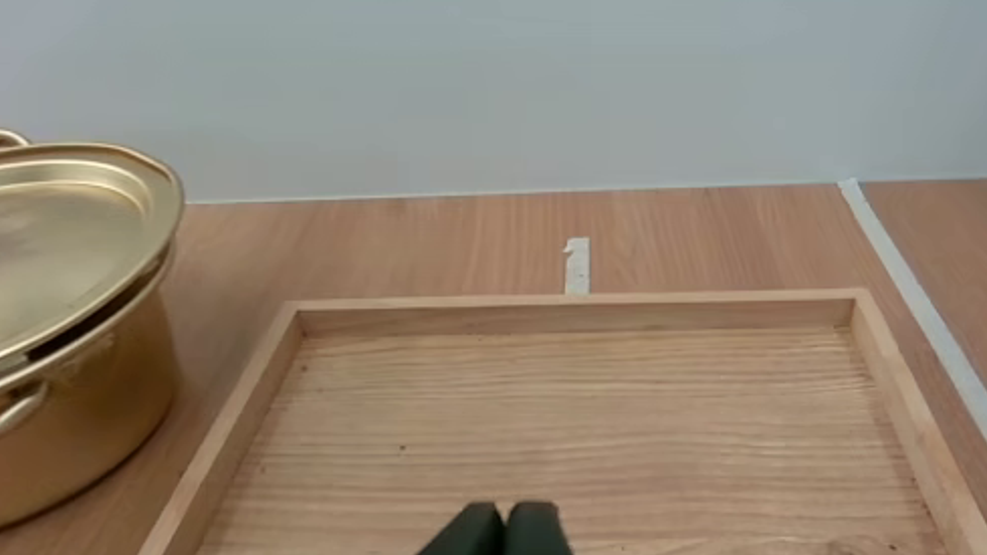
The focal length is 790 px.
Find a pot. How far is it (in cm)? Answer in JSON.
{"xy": [59, 231], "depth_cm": 30.3}
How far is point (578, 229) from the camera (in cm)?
44.1
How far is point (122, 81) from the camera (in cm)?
44.1
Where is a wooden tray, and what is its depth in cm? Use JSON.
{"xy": [741, 459], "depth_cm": 28.5}
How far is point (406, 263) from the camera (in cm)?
42.0
